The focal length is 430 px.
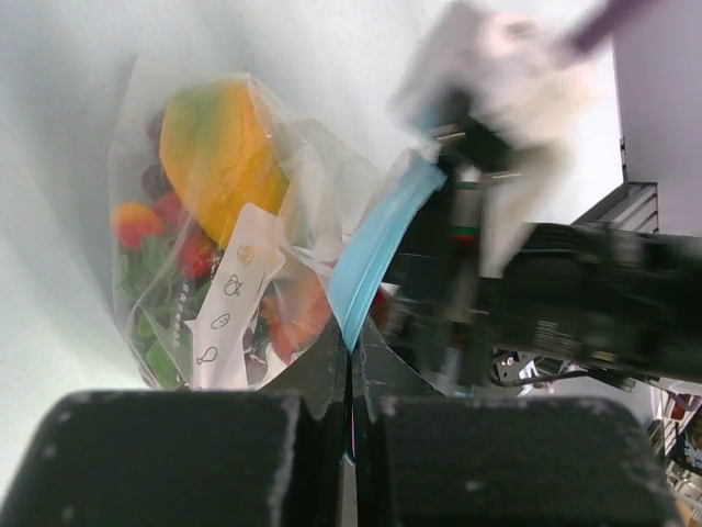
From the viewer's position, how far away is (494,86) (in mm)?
113

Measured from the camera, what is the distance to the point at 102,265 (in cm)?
26.9

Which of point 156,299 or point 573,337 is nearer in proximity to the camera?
point 573,337

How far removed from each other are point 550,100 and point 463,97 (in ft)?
0.074

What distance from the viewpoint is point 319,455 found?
5.0 cm

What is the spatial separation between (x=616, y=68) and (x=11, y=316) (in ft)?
2.482

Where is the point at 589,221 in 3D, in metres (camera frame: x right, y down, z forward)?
(0.325, -0.063, 0.589)

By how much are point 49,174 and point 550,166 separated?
265 mm

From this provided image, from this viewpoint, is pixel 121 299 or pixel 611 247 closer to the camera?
pixel 611 247

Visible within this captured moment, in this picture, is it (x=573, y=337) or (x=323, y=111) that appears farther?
(x=323, y=111)

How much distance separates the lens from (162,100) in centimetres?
27.3

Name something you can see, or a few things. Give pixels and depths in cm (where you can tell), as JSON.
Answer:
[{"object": "bag", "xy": [165, 275], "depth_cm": 25.5}, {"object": "yellow-orange mango", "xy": [214, 148], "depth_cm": 21.5}, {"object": "white label", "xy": [230, 307]}, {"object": "light blue zip strip", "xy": [378, 247], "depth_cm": 11.8}]

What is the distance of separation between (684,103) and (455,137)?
0.643 m

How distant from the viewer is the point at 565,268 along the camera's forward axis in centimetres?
16.6

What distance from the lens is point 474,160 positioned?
0.135m

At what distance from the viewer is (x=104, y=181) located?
0.262 metres

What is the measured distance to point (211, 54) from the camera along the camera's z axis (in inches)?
11.17

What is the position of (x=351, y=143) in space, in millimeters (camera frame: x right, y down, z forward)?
(-3, -102, 354)
